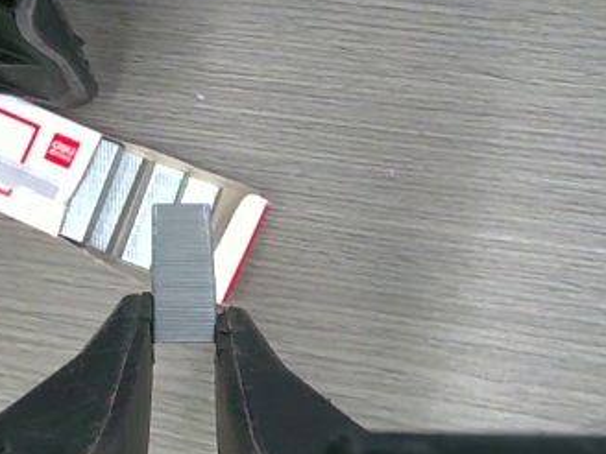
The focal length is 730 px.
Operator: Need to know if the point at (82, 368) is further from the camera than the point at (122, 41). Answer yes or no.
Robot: No
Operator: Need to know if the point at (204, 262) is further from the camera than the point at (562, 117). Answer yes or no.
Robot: No
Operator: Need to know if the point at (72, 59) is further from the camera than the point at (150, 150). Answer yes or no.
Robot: No
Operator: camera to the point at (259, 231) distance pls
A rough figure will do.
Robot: 25 cm
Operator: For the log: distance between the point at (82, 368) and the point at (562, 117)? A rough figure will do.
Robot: 20 cm
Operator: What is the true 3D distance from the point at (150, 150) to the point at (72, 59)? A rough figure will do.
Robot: 5 cm
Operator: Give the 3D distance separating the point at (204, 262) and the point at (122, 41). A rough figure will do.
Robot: 13 cm
